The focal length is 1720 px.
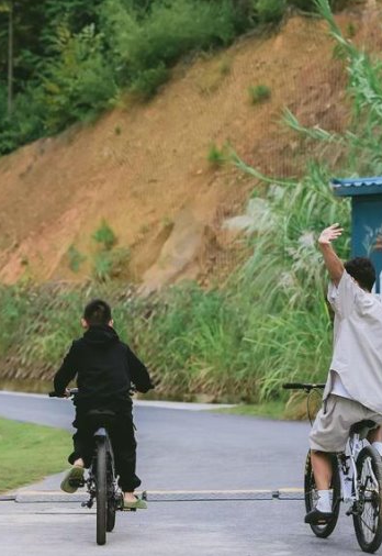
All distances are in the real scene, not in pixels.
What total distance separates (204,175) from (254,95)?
7.59ft

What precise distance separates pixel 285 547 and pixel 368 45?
93.6ft

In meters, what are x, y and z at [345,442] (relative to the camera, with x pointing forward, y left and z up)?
(10.26, -0.92, -0.98)

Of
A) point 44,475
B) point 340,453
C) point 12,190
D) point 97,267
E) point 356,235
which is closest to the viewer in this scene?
point 340,453

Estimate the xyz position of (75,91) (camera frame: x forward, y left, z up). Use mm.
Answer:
(44211, 2977, 4782)

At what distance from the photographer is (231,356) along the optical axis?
82.8ft

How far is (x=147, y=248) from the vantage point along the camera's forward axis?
124 ft

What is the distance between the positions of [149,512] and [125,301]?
17775 millimetres

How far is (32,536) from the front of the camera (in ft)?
35.9

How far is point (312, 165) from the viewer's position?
24763 mm

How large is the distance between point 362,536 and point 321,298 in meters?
13.0

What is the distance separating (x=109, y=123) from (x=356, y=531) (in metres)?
34.3

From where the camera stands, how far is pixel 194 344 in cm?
2685

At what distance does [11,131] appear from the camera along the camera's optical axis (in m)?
48.0

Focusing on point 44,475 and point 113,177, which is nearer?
point 44,475

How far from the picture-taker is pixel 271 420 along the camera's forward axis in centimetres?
2107

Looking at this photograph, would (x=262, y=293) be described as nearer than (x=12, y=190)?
Yes

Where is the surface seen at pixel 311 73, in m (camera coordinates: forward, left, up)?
(39.38, -2.75, 4.68)

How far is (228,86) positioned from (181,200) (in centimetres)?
363

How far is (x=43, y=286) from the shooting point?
3317 cm

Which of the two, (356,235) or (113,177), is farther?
(113,177)

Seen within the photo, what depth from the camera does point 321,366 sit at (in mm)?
21488

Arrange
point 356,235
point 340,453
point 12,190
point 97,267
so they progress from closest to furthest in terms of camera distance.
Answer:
point 340,453 → point 356,235 → point 97,267 → point 12,190
